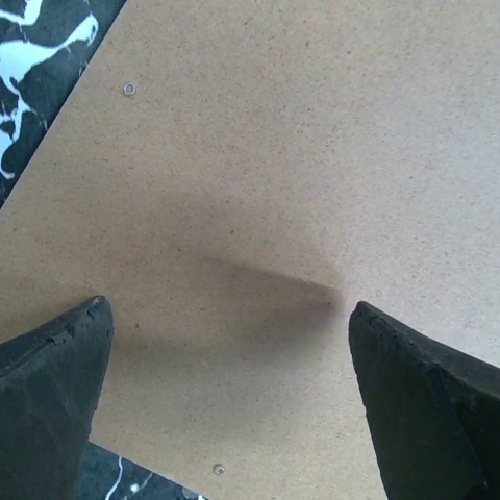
Do you know how far the fingertips are from the brown backing board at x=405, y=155? Answer in a sentence. The distance separating the brown backing board from the fingertips is 3.1 in.
